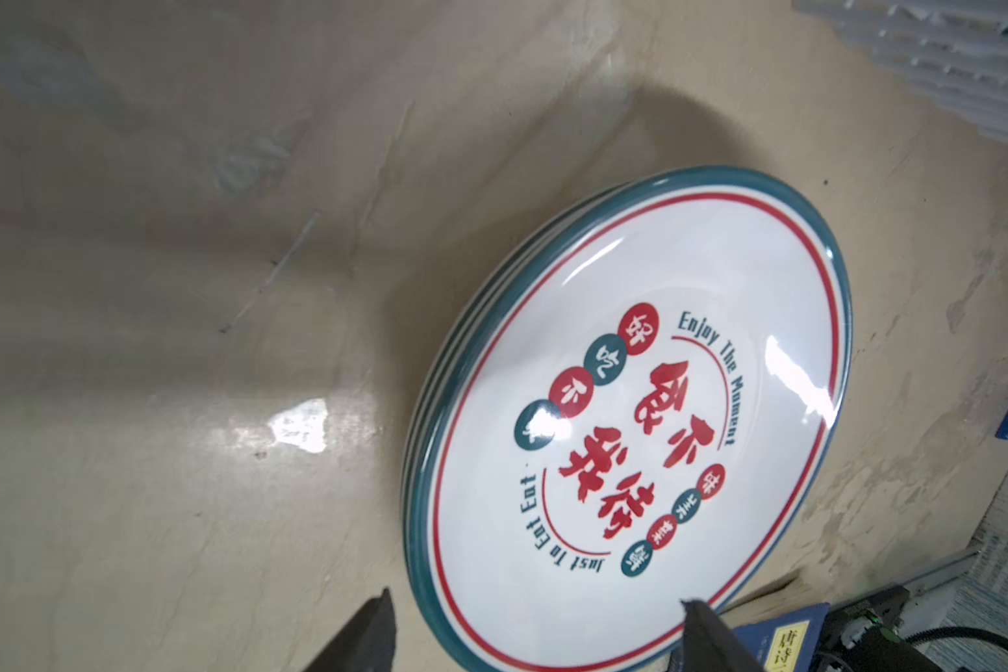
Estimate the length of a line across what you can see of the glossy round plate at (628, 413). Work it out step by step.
Real span ≈ 18.7 cm
Opposite edges: (467, 668), (776, 181)
Span in pixels = sqrt((776 - 467)^2 + (668 - 181)^2) = 577 px
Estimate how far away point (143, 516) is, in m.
0.125
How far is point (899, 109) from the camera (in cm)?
21.2
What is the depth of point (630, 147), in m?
0.154
